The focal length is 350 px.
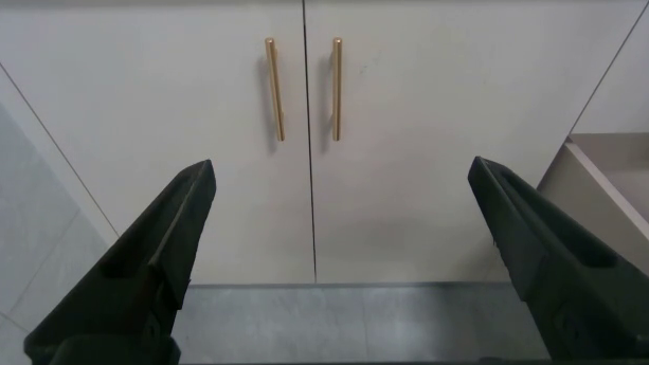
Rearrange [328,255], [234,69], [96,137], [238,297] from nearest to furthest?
[234,69]
[96,137]
[328,255]
[238,297]

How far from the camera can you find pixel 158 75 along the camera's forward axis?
0.450m

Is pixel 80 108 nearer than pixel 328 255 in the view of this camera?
Yes

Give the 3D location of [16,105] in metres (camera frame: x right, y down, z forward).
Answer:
(-0.440, -0.110, 0.480)

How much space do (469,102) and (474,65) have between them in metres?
0.057

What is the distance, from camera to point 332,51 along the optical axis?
1.423 feet

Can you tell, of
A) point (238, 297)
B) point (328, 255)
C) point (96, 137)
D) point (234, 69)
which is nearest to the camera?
point (234, 69)

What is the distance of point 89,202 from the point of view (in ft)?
2.038

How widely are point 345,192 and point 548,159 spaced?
344 mm

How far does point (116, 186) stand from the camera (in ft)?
1.942

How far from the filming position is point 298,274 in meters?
0.809

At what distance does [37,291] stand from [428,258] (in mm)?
738

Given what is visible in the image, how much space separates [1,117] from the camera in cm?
48.3

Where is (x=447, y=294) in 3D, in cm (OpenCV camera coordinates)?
(33.1, 30.4, 93.7)

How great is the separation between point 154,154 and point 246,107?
18.2cm

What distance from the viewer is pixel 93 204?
624 millimetres

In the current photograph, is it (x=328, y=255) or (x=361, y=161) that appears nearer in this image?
(x=361, y=161)

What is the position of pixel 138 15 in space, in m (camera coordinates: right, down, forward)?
(-0.217, -0.195, 0.396)

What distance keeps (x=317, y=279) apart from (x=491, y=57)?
59.8 centimetres

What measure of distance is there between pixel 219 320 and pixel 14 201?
535 mm

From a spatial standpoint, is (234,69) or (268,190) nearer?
(234,69)

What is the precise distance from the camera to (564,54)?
44.9 centimetres

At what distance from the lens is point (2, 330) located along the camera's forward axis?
0.489m
